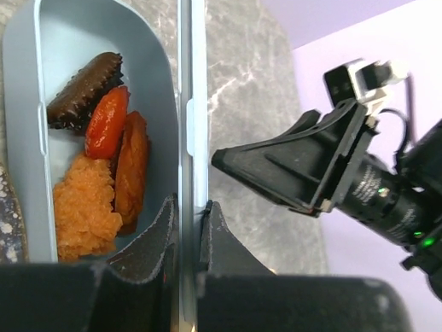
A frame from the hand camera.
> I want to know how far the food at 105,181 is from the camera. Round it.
around 20 cm
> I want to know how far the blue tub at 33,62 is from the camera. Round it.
around 16 cm
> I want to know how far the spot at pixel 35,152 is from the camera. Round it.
around 15 cm
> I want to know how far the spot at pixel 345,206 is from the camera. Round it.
around 30 cm
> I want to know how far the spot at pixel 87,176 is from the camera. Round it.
around 19 cm
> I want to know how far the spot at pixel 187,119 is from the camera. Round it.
around 13 cm
